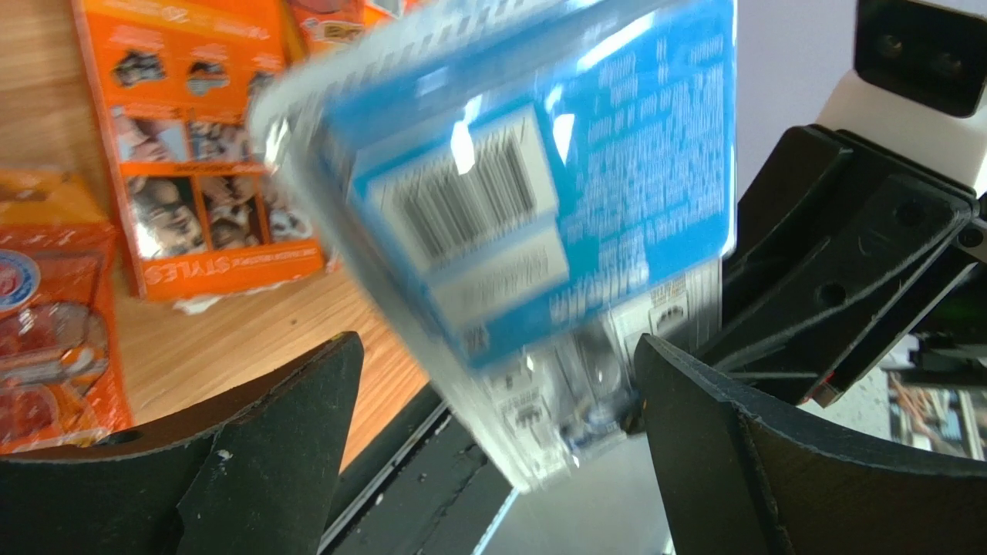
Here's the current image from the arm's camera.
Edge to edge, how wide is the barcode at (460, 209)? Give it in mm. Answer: About 27mm
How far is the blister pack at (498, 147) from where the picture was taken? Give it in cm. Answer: About 9.9cm
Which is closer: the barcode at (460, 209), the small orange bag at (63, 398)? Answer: The barcode
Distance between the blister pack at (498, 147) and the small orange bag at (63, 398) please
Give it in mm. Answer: About 230mm
